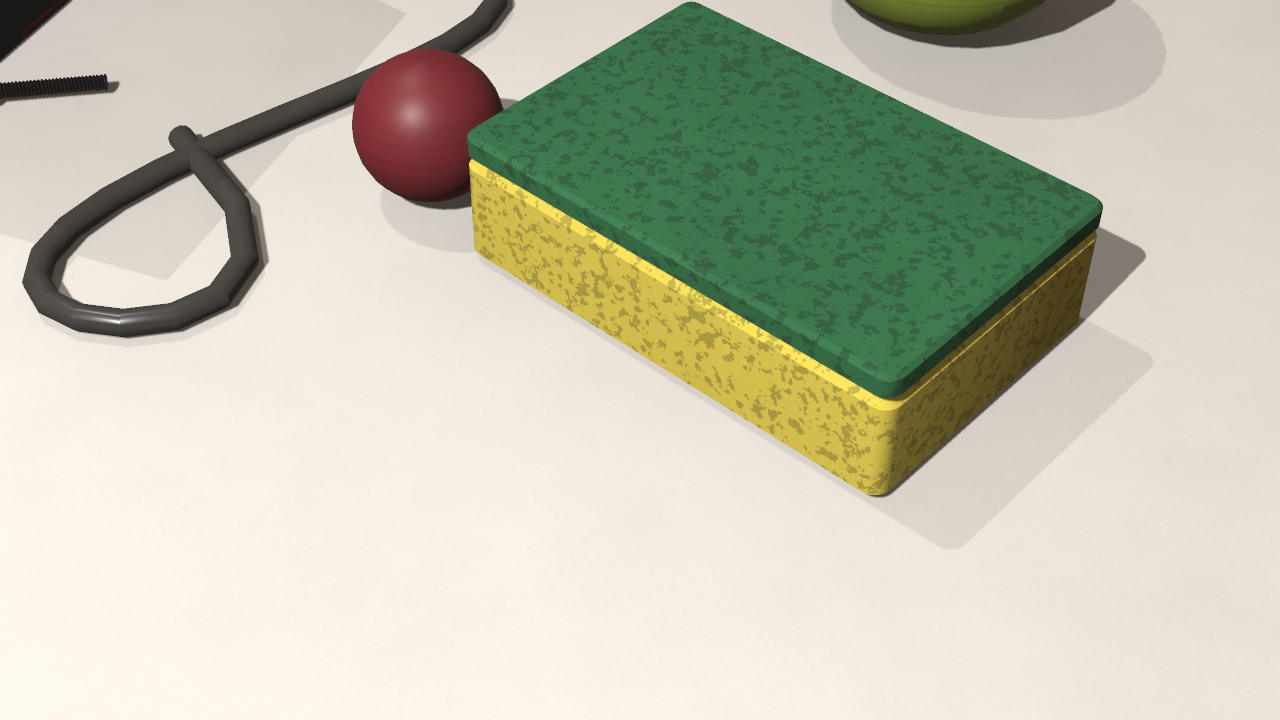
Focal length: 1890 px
- Find the depth of pixel (616, 27).
a. 1091mm b. 1666mm c. 715mm d. 468mm
- d.
- Hey, which is nearer the camera, the bolt at (53, 86) or the sponge at (784, 238)?
a. the bolt b. the sponge
- b.
- Please report the distance between the lens and the ball at (422, 122).
a. 604mm b. 255mm c. 393mm
- c.
